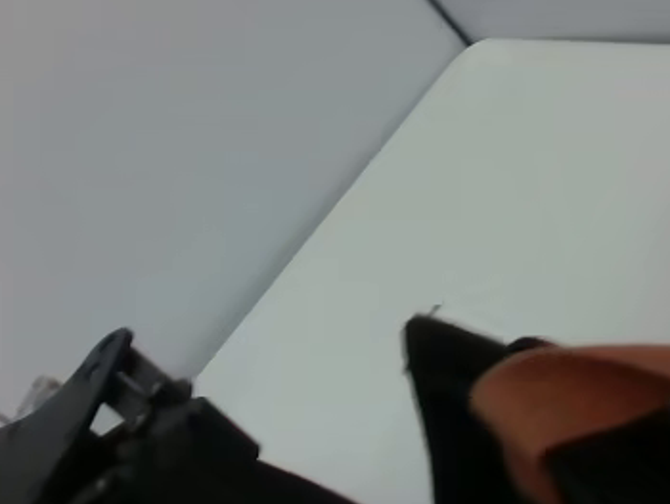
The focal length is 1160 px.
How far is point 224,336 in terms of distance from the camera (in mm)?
814

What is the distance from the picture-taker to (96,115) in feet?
2.443

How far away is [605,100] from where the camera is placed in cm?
65.4

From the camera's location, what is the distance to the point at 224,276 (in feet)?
2.639

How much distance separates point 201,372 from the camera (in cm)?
78.6

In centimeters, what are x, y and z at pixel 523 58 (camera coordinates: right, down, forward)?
(12.4, -12.7, 75.6)

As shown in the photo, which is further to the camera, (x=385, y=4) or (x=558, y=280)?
(x=385, y=4)

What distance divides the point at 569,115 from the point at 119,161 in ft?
0.950

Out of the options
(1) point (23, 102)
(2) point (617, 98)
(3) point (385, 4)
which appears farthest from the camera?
(3) point (385, 4)

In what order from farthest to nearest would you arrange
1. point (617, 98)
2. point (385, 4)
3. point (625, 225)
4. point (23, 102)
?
point (385, 4)
point (23, 102)
point (617, 98)
point (625, 225)

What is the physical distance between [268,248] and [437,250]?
0.173m

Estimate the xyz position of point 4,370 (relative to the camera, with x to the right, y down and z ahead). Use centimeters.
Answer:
(-20.9, 7.5, 75.3)

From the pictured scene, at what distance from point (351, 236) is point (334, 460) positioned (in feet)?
0.623

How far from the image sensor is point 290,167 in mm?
808

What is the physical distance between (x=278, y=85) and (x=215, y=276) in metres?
0.138

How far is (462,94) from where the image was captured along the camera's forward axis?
2.567 feet

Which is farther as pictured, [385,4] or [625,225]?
[385,4]

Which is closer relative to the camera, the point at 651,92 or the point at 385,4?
the point at 651,92

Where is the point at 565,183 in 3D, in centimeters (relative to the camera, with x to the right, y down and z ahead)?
(12.6, -3.8, 62.9)

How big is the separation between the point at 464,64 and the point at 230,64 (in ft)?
0.536

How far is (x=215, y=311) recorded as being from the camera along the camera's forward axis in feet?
2.644

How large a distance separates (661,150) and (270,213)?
0.307 metres

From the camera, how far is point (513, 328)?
57.9 cm
